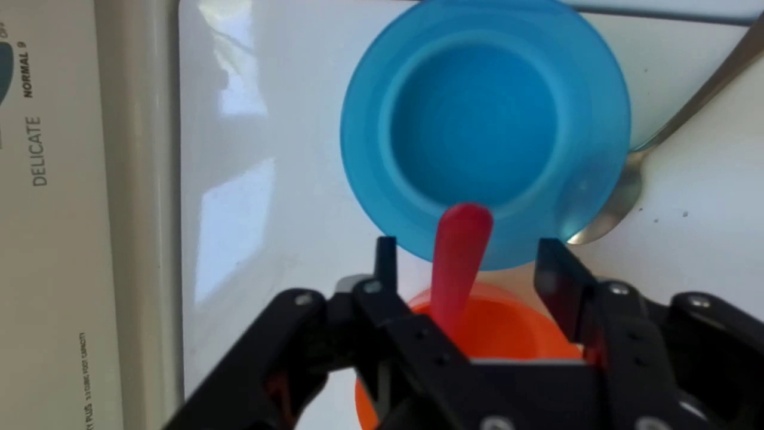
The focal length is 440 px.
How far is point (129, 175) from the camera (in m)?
0.252
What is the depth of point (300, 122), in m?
0.239
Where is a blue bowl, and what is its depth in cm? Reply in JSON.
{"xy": [486, 115], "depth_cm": 22.1}
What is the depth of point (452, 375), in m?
0.082
